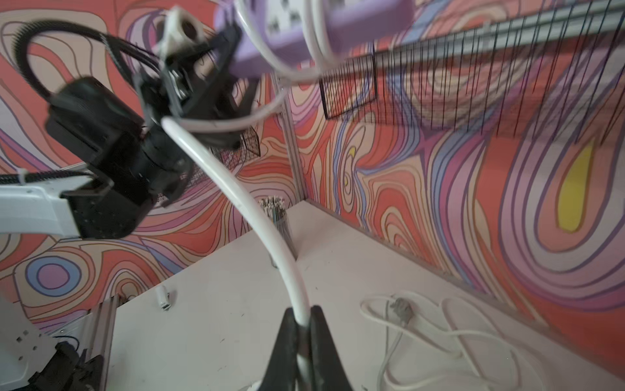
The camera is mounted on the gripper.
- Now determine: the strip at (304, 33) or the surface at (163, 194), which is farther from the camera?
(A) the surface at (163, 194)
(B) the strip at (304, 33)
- A
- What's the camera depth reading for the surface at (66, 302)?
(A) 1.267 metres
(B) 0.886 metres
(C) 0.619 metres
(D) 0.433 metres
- C
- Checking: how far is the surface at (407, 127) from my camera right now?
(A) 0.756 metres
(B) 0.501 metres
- B
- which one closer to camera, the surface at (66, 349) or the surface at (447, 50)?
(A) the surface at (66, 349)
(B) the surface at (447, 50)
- B
